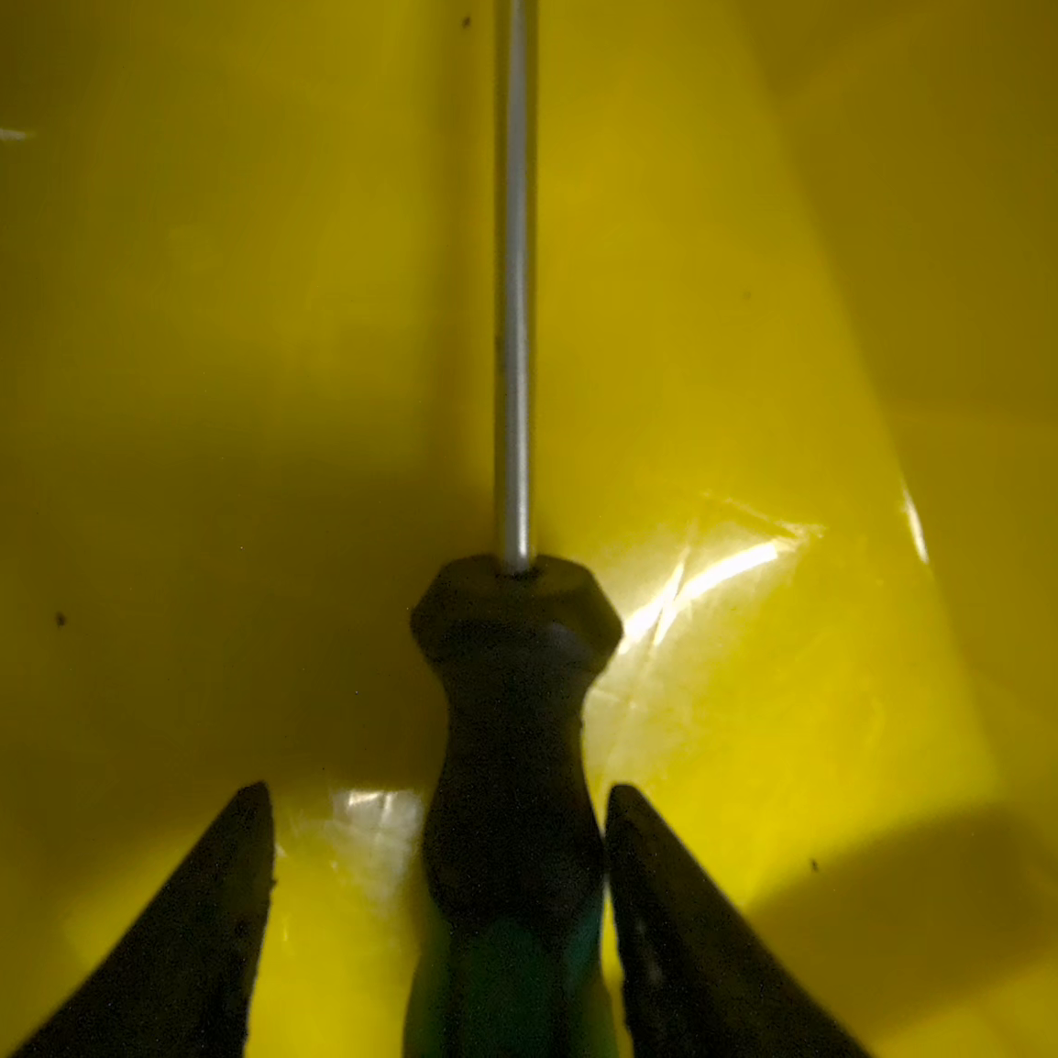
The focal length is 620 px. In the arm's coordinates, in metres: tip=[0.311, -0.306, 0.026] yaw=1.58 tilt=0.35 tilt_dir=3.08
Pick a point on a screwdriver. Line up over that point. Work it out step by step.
Screwdriver: at (497, 926)
Spot straight below the gripper: (442, 840)
Error right in the image: about 0.006 m
Error up in the image: about 0.000 m
Image right, in the arm's axes = (cos(yaw), sin(yaw)) = (cos(1.58), sin(1.58)) = (-0.009, 1.000)
Image up, in the arm's axes = (-sin(yaw), cos(yaw)) = (-1.000, -0.009)
Move = error right * image right + error up * image up = 0.006 * (-0.009, 1.000) + 0.000 * (-1.000, -0.009) = (0.000, 0.006) m
New position = tip + move = (0.311, -0.306) + (0.000, 0.006) = (0.311, -0.300) m
Length of the move = sqrt(0.000^2 + 0.006^2) = 0.006 m
Lined up already (within 0.02 m)? 0.006 < 0.02, so yes
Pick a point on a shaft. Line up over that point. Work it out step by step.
Shaft: at (515, 120)
Spot straight below the gripper: (442, 840)
Error right in the image: about 0.010 m
Error up in the image: about 0.097 m
Image right, in the arm's axes = (cos(yaw), sin(yaw)) = (cos(1.58), sin(1.58)) = (-0.009, 1.000)
Image up, in the arm's axes = (-sin(yaw), cos(yaw)) = (-1.000, -0.009)
Move = error right * image right + error up * image up = 0.010 * (-0.009, 1.000) + 0.097 * (-1.000, -0.009) = (-0.097, 0.009) m
New position = tip + move = (0.311, -0.306) + (-0.097, 0.009) = (0.214, -0.297) m
Length of the move = sqrt((-0.097)^2 + 0.009^2) = 0.097 m
Lined up already (within 0.02 m)? 0.097 >= 0.02, so no
